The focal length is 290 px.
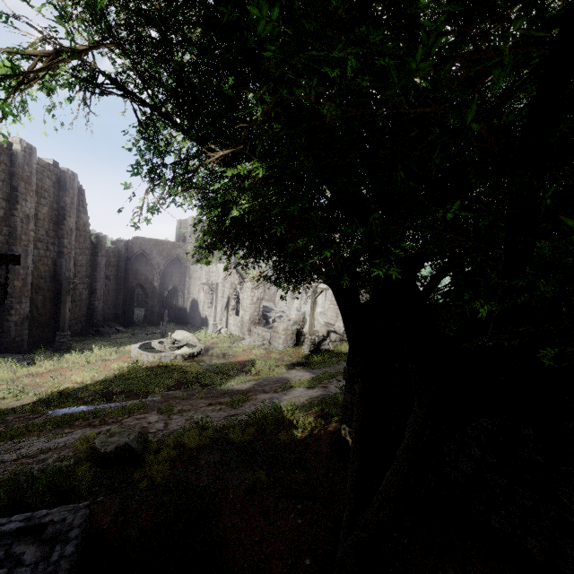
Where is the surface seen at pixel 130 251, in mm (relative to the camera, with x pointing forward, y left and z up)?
(31250, 17041, 3857)

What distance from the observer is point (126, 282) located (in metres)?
31.4

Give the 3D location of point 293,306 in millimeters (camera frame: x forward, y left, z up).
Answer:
(41125, -964, -2763)

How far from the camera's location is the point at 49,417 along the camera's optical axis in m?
9.73

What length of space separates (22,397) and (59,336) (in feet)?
27.0

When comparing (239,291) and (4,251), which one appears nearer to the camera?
(4,251)

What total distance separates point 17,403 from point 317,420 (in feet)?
36.8

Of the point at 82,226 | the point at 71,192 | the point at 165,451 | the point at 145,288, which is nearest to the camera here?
the point at 165,451

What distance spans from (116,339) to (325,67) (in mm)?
26176

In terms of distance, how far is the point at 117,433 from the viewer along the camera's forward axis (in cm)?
868

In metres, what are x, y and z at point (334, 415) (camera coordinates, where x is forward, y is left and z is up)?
(10.95, -1.83, -4.91)

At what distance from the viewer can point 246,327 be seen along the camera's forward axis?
24.4 m

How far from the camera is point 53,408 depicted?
33.7 ft

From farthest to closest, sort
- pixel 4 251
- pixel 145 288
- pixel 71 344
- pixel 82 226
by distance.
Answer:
1. pixel 145 288
2. pixel 82 226
3. pixel 71 344
4. pixel 4 251

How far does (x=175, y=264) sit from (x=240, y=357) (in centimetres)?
2127

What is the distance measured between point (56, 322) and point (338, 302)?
76.9ft

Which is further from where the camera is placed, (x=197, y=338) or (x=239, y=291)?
(x=239, y=291)

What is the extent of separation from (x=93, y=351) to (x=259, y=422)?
14227mm

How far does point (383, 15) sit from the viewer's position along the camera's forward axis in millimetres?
1865

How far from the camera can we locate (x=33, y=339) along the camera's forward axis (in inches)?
737

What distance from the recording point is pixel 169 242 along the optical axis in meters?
34.1

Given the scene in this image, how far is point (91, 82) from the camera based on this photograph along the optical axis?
2748 mm

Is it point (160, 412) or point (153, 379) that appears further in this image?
point (153, 379)
